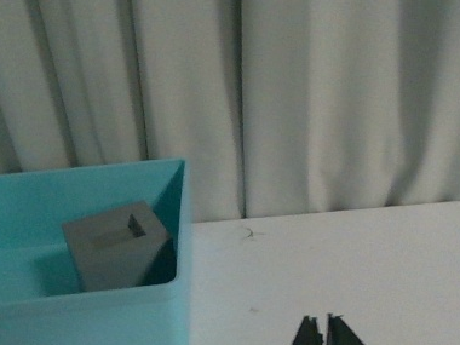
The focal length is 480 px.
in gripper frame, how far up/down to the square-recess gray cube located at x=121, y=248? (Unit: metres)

0.181m down.

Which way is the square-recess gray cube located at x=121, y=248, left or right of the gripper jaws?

Left.

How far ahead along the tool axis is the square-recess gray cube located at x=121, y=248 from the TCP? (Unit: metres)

0.301m.

